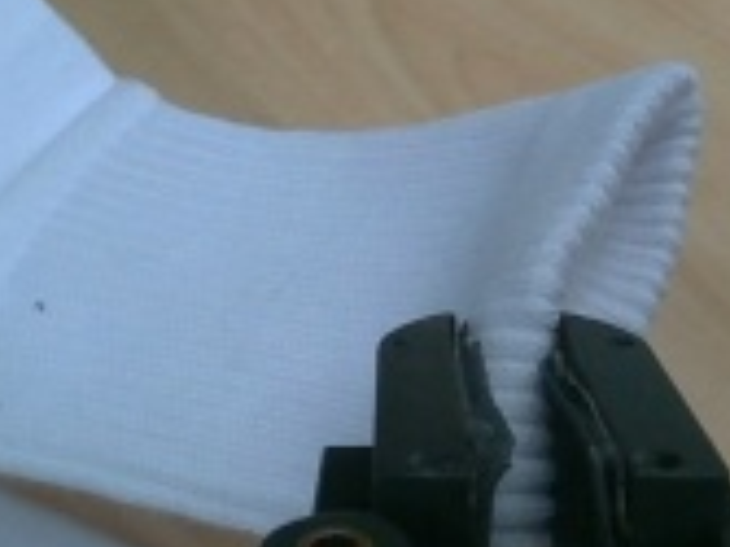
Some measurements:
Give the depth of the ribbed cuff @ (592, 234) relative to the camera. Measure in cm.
13.9 centimeters
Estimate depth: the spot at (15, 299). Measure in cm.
15.8 centimeters
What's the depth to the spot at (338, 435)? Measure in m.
0.125 meters
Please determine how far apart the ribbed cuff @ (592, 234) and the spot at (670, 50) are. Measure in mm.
107 millimeters
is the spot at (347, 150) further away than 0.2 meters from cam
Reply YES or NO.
NO
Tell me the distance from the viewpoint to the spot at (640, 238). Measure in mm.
145 millimeters
